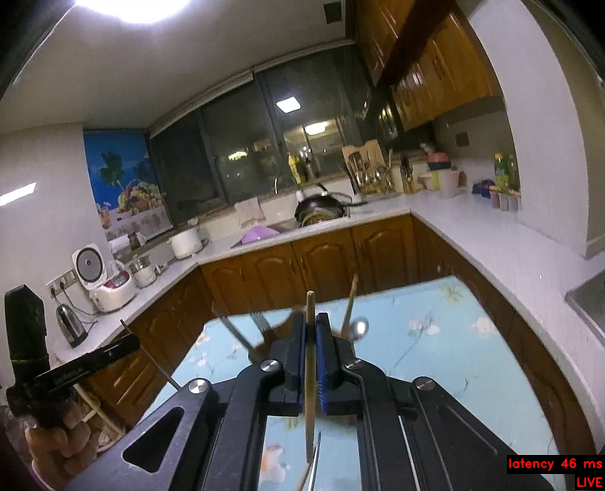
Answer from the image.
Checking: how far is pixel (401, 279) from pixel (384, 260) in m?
0.17
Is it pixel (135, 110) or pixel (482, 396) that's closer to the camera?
pixel (482, 396)
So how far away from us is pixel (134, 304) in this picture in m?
1.04
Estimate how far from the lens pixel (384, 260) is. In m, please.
1.31
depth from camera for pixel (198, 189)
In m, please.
2.05
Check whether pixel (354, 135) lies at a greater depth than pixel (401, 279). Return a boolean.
true
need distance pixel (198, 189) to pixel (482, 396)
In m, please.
2.44
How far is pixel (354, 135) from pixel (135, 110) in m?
1.98
